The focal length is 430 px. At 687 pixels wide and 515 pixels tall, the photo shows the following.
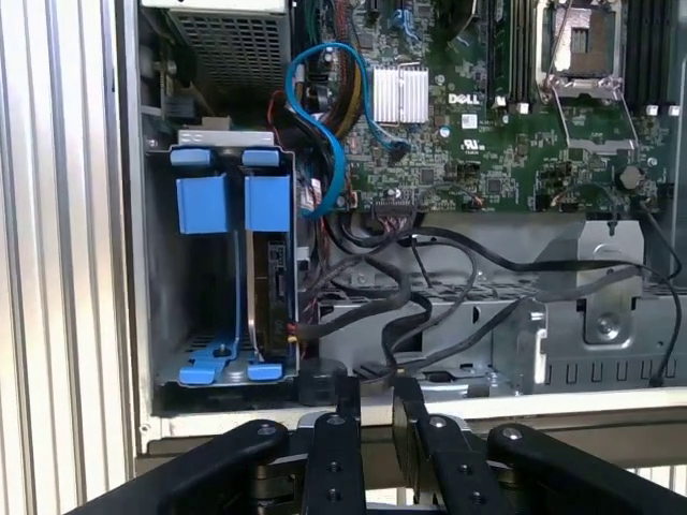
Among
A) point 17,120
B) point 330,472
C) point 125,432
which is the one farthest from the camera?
point 125,432

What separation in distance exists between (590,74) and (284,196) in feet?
1.002

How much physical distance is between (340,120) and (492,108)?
0.144 m

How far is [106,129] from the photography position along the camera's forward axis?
338 mm

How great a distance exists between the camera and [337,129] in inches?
11.16

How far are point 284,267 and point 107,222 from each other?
0.214m

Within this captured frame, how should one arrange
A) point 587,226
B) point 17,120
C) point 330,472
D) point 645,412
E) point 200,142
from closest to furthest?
1. point 330,472
2. point 200,142
3. point 645,412
4. point 587,226
5. point 17,120

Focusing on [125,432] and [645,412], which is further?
[125,432]

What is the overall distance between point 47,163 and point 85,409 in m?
0.206

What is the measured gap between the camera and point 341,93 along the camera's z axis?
0.274 m

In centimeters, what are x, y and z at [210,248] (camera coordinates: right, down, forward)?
(-10.4, -1.1, 32.9)

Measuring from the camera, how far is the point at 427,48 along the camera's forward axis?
0.338 metres

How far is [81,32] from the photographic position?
1.082ft

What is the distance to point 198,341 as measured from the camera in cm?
27.0

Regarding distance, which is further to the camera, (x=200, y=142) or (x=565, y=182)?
(x=565, y=182)

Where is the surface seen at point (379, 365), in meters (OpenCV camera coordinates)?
(0.022, 0.065, 0.270)

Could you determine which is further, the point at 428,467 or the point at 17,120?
the point at 17,120

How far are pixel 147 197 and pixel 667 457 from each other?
29.9 centimetres

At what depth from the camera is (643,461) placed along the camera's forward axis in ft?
0.727

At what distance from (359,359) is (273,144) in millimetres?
144

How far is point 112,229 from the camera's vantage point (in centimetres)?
34.6

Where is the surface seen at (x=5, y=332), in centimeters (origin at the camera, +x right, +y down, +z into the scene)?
(-27.7, 5.7, 34.4)

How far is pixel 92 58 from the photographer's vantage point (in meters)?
0.332
